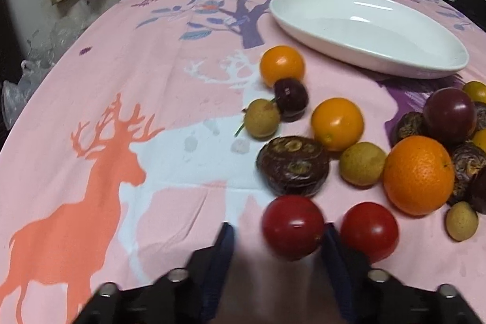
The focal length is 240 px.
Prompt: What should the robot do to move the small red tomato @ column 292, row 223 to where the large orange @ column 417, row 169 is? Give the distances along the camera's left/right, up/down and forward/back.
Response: right 65 millimetres, then up 24 millimetres, then forward 4 millimetres

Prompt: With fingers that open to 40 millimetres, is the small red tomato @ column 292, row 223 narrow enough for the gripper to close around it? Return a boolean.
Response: true

